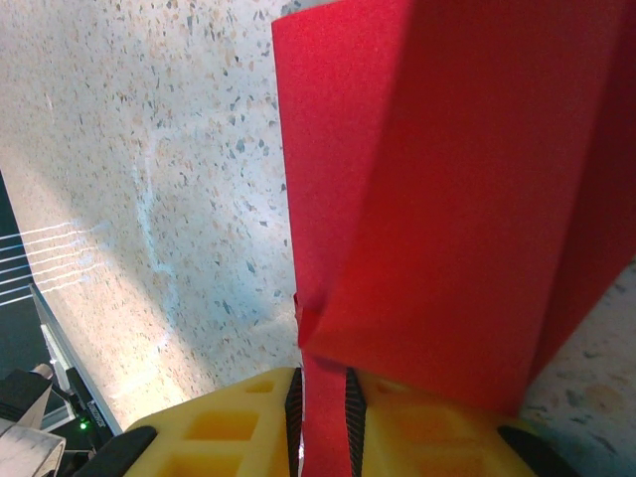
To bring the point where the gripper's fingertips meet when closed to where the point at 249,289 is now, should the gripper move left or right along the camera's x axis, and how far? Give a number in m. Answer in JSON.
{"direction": "left", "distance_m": 0.023}

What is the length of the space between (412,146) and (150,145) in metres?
0.115

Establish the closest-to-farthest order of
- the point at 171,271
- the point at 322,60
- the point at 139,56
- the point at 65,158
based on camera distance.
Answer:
the point at 322,60, the point at 139,56, the point at 171,271, the point at 65,158

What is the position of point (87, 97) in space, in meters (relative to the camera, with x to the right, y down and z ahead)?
(-0.108, -0.067, 0.179)

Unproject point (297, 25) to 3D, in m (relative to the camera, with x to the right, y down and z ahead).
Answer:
(-0.004, -0.040, 0.072)

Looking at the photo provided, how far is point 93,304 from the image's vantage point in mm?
300

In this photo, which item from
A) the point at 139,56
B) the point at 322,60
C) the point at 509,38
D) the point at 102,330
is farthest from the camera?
the point at 102,330

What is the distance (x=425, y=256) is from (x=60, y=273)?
417mm

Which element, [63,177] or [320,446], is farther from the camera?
[63,177]

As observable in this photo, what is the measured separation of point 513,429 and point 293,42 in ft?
0.253

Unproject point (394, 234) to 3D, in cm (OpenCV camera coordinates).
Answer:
(1.3, -0.1, 6.7)

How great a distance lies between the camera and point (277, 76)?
0.081 meters

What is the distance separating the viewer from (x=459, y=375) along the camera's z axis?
0.067m

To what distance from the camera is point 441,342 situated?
6.7 centimetres

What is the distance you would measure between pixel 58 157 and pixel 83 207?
0.044 metres

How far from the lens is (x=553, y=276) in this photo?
53 mm

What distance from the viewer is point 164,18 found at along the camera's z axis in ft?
0.366

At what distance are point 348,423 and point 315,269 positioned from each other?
0.036 m

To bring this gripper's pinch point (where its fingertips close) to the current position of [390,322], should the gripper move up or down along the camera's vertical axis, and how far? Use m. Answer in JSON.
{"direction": "up", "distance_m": 0.020}

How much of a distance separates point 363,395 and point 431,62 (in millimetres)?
58

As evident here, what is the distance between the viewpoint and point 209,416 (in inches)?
2.68

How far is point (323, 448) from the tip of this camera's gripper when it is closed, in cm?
2.4

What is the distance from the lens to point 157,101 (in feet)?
0.424

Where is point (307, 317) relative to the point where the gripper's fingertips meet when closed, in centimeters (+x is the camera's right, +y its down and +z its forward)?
(-0.4, -1.7, 0.0)

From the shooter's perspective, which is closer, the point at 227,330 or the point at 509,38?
the point at 509,38

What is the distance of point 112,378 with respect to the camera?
1.083 feet

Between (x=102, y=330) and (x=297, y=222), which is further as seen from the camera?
(x=102, y=330)
